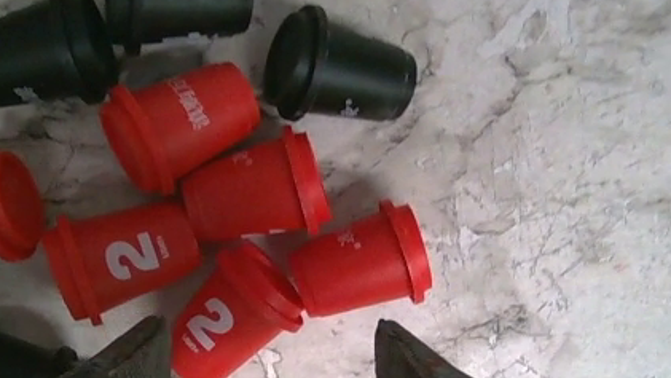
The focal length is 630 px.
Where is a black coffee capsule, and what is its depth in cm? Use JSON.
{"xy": [327, 69], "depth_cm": 18.8}
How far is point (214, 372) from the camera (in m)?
0.20
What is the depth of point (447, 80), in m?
0.23
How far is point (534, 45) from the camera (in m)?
0.23
